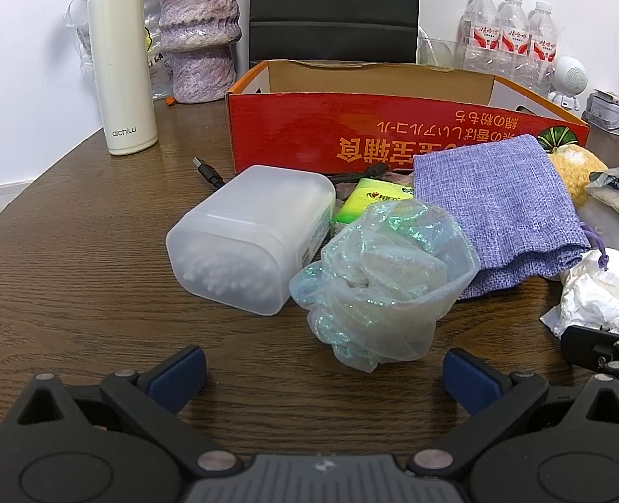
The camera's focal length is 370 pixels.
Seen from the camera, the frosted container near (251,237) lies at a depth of 163 mm.
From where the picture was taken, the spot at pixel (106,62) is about 310 mm away.
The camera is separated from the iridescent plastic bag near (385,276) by 127 mm.
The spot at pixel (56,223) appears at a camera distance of 265 mm.
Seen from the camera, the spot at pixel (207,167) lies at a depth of 291 mm.
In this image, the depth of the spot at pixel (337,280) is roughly 131 mm.
